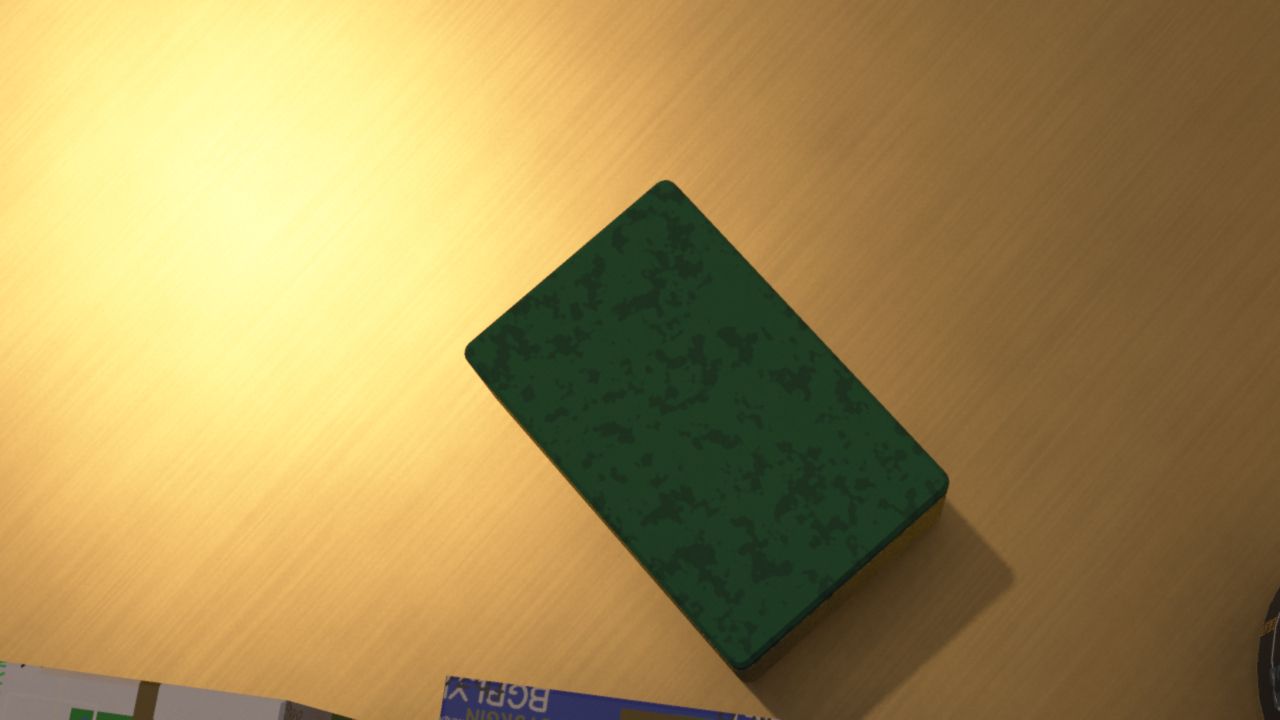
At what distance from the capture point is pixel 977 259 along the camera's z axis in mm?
431

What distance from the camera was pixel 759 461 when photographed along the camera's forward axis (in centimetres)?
38.8

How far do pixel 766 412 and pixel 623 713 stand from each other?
3.11 inches

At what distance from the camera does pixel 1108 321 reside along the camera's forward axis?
1.393 feet

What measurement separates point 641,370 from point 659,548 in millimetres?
37

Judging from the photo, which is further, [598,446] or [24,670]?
[598,446]

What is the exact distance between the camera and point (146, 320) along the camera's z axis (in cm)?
44.9

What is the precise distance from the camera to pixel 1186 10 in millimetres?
441

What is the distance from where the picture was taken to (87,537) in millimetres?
437

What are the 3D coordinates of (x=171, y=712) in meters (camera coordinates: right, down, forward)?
(-0.088, 0.066, 0.360)

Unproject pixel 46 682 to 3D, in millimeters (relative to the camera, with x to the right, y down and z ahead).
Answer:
(-112, 61, 364)

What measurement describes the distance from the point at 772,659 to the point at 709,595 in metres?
0.03

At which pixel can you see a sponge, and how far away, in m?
[710,429], 0.390 m

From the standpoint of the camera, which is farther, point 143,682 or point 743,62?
point 743,62

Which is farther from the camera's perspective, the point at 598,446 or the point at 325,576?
the point at 325,576

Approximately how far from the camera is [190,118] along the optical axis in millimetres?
460

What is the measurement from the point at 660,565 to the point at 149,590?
12.4cm

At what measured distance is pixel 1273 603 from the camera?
0.40m
